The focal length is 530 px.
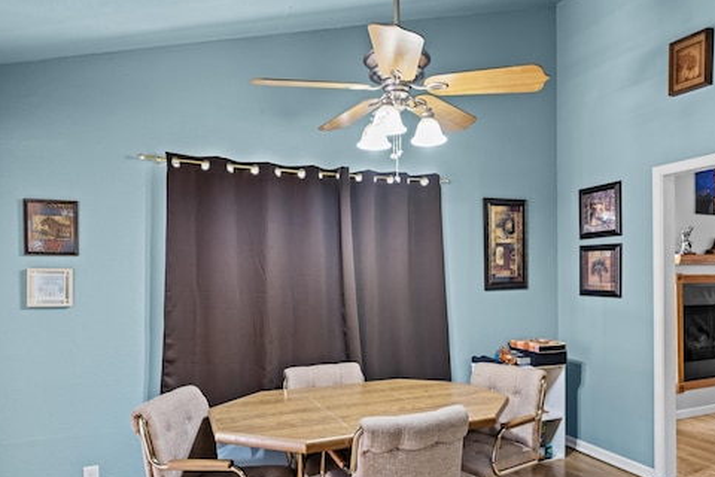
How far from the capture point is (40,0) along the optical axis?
7.28 ft

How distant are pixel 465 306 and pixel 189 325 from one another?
6.46 feet

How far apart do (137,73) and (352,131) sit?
1.34m

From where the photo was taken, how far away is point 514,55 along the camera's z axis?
166 inches

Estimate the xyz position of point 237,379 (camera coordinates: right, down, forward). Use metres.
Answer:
(-0.73, 0.86, 3.27)

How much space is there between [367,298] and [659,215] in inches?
78.5

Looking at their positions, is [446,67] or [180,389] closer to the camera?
[180,389]

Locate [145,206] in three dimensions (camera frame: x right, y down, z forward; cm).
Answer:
(-122, -18, 320)

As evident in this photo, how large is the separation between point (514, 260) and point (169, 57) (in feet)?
9.16

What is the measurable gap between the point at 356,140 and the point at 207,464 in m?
2.30

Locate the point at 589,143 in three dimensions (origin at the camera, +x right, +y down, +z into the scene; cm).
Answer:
(177, -72, 400)

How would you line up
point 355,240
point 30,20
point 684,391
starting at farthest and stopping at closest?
point 684,391 → point 355,240 → point 30,20

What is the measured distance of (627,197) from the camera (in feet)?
11.9

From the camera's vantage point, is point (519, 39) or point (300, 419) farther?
point (519, 39)

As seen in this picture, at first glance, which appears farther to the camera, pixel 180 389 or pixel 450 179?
pixel 450 179

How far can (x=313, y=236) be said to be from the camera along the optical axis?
351cm

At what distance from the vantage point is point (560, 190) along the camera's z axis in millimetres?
4281

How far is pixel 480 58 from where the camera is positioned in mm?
4114

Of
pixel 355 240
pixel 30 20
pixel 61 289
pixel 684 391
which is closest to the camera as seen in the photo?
pixel 30 20

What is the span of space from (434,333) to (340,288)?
790mm

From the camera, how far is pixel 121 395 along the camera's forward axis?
310cm

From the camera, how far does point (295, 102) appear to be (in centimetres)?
357

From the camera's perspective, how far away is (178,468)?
219 cm
